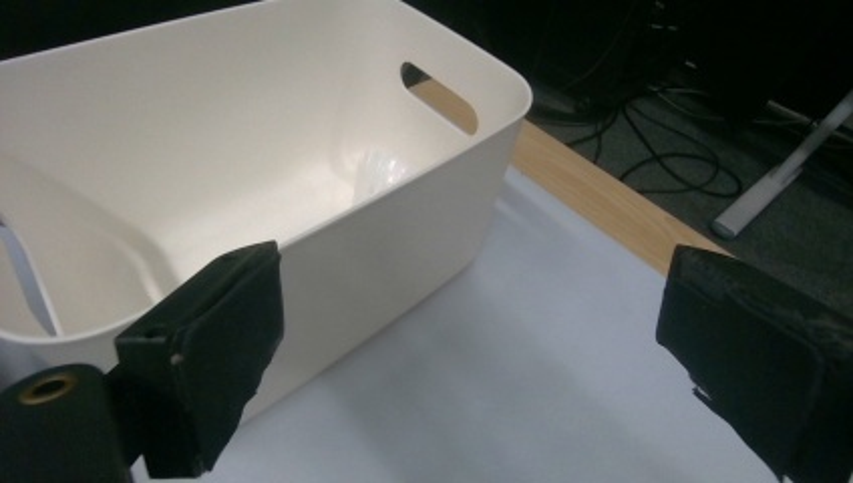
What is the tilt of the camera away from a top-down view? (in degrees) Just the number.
39
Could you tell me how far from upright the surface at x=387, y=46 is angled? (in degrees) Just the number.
2
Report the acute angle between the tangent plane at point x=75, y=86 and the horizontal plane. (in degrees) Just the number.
88
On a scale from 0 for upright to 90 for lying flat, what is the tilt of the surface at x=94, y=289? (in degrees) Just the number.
11
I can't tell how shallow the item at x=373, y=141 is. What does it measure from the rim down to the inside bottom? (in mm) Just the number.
144
